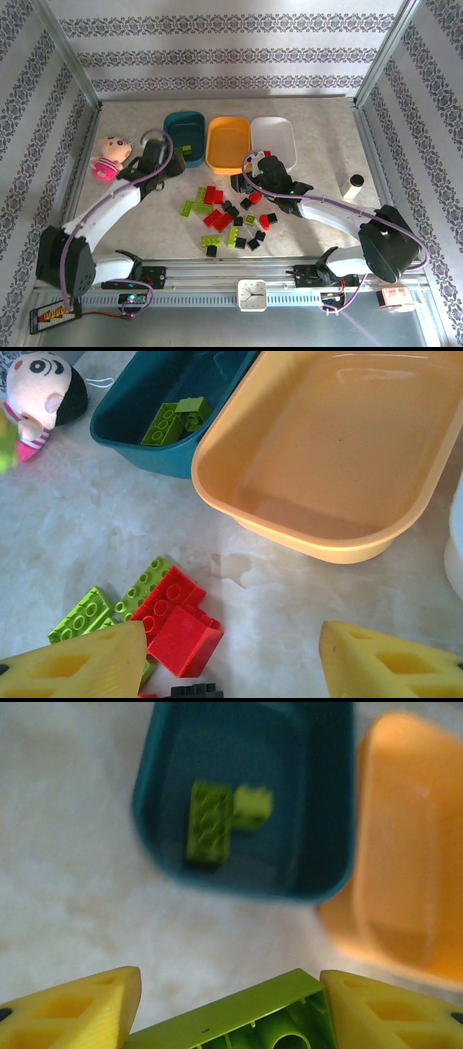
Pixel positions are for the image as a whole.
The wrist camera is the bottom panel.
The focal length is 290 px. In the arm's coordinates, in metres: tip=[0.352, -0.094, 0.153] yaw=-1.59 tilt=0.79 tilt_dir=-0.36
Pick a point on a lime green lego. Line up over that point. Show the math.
Lime green lego: pixel (238, 1024)
Going straight down, the gripper lands at: (229, 981)
Gap right in the image ≈ -0.003 m
Gap up in the image ≈ -0.010 m
Image right, in the arm's axes = (cos(yaw), sin(yaw)) = (cos(-1.59), sin(-1.59)) = (-0.019, -1.000)
Image up, in the arm's axes = (-sin(yaw), cos(yaw)) = (1.000, -0.019)
Move = gap right × image right + gap up × image up = -0.003 × (-0.019, -1.000) + (-0.010) × (1.000, -0.019) = (-0.010, 0.003) m
Goal = tip + move = (0.352, -0.094) + (-0.010, 0.003) = (0.342, -0.091) m
Distance to move = √((-0.010)² + 0.003²) = 0.010 m
Lined up before the move (within 0.02 m)? 0.010 < 0.02, so yes
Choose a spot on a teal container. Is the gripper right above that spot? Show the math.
Teal container: pixel (318, 846)
Going straight down, the gripper lands at: (229, 981)
Gap right in the image ≈ 0.119 m
Gap up in the image ≈ 0.102 m
Image right, in the arm's axes = (cos(yaw), sin(yaw)) = (cos(-1.59), sin(-1.59)) = (-0.019, -1.000)
Image up, in the arm's axes = (-sin(yaw), cos(yaw)) = (1.000, -0.019)
Move = gap right × image right + gap up × image up = 0.119 × (-0.019, -1.000) + 0.102 × (1.000, -0.019) = (0.100, -0.121) m
Goal = tip + move = (0.352, -0.094) + (0.100, -0.121) = (0.452, -0.215) m
Distance to move = √(0.100² + (-0.121)²) = 0.157 m
Lined up (within 0.02 m)? 0.157 ≥ 0.02, so no
